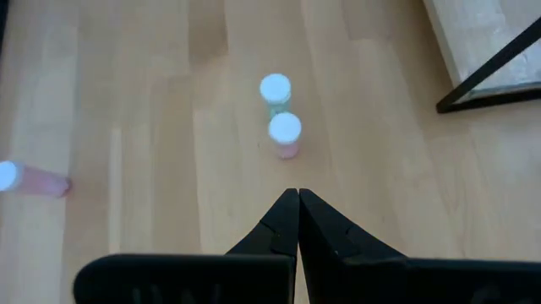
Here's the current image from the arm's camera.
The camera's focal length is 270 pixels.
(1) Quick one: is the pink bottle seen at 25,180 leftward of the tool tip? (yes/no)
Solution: yes
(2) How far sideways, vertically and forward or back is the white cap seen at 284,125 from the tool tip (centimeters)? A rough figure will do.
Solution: left 0 centimeters, then up 0 centimeters, then forward 12 centimeters
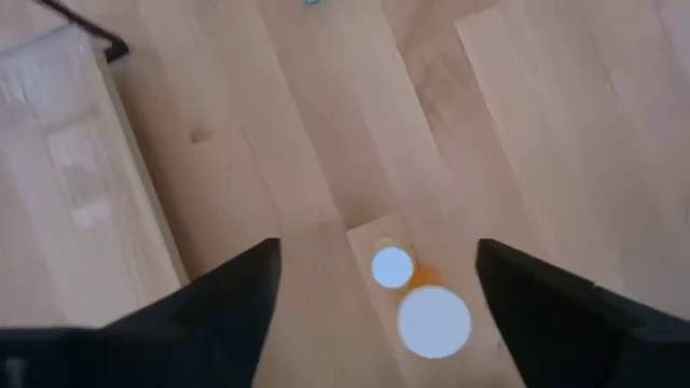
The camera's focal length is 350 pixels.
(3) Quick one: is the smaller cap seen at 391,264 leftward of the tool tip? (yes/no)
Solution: no
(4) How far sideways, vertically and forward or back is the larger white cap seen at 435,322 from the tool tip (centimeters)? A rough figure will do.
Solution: right 5 centimeters, then down 10 centimeters, then forward 8 centimeters
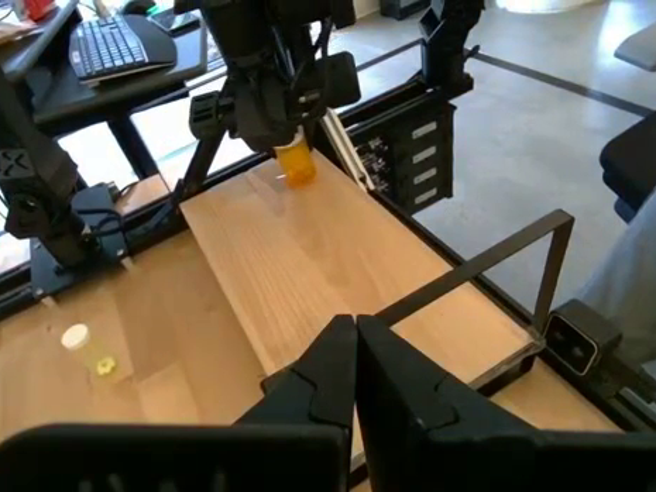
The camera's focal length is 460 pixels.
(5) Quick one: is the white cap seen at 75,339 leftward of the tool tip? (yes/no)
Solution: yes
